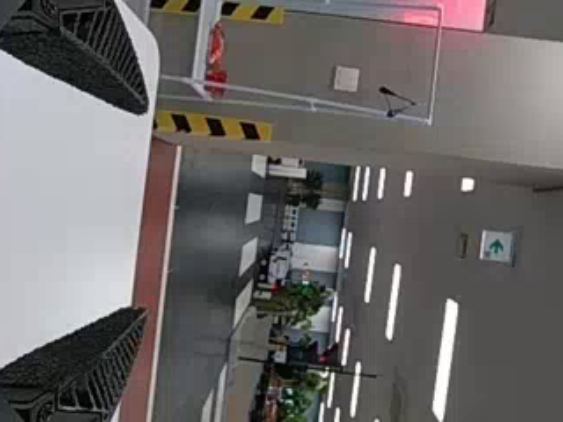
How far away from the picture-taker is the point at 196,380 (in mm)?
4371

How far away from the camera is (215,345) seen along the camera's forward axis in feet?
17.193

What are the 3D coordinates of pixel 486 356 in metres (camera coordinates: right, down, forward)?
(1.720, 1.219, 3.101)

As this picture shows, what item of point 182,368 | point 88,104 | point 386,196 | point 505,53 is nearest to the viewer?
point 88,104

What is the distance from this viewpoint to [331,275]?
8.905m

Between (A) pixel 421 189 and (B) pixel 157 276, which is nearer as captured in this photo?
(B) pixel 157 276

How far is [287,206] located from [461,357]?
5.849m

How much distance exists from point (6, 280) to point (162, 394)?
3.426 m

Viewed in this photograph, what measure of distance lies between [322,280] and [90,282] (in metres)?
8.772

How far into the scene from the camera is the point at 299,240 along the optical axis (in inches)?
353.35

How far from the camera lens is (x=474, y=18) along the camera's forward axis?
2050mm

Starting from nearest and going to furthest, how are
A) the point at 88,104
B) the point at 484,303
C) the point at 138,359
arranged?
the point at 88,104 → the point at 138,359 → the point at 484,303

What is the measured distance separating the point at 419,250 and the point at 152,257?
3830 mm

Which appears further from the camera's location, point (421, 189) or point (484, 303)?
point (421, 189)

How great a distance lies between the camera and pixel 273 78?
2018 mm

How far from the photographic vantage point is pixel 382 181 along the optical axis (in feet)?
26.022

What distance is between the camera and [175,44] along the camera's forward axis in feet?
6.679

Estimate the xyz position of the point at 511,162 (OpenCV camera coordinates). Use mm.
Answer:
(1198, -253, 1921)

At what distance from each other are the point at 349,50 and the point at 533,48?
969 millimetres

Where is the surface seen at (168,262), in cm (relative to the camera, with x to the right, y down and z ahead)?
(-90.5, 41.6, 309.9)

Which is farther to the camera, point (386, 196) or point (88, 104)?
point (386, 196)

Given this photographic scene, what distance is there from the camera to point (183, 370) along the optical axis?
12.663ft

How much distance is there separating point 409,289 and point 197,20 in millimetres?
4748
